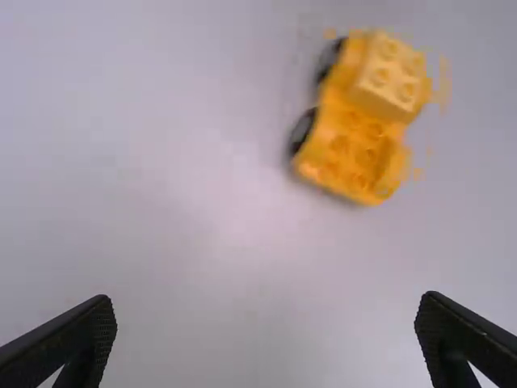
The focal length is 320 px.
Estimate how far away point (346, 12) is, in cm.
20.2
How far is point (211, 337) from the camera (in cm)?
15.4
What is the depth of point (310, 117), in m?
0.16
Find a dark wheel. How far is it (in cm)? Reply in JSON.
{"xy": [302, 128], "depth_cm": 16.4}
